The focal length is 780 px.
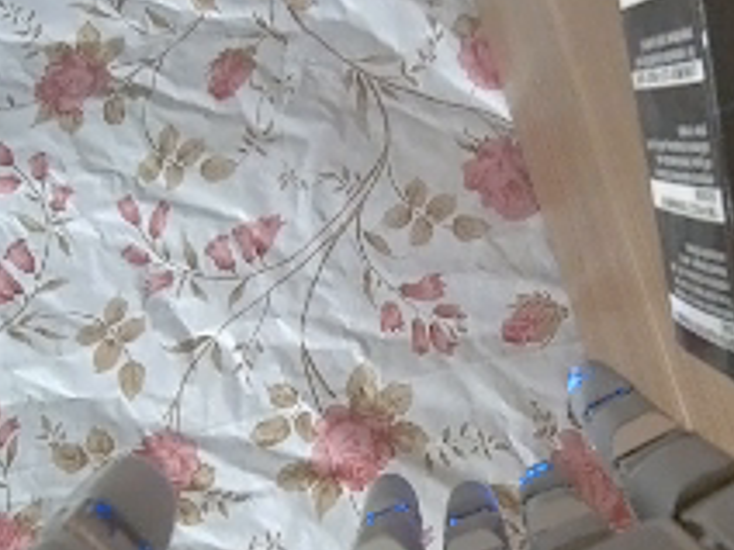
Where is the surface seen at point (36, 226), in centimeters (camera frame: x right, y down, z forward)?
(-22.8, -2.6, 57.6)

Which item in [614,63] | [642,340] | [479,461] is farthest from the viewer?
[479,461]

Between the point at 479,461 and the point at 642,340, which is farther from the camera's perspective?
the point at 479,461

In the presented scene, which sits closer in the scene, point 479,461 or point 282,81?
point 479,461

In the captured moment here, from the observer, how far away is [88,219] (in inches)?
22.50

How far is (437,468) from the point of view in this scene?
1.591 feet

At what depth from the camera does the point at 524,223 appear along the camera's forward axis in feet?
1.778

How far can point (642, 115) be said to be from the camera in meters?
0.191

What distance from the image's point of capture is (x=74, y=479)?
1.658 ft

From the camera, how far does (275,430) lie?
50.3cm

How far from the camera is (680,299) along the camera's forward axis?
193 mm

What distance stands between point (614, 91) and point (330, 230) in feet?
0.821

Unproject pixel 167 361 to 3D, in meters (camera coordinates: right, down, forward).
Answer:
(-0.131, 0.057, 0.532)

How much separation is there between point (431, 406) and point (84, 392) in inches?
9.20

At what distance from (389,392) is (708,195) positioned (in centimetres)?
35.4

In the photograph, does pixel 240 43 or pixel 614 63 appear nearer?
pixel 614 63

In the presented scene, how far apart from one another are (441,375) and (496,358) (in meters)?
0.039

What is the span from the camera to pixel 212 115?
584 millimetres

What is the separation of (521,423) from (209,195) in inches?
10.20

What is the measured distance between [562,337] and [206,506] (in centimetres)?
25.6

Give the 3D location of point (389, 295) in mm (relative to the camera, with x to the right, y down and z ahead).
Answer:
(18, 16, 526)

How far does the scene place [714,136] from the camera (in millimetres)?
159

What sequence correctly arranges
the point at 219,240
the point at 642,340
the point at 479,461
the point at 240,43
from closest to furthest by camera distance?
the point at 642,340 → the point at 479,461 → the point at 219,240 → the point at 240,43
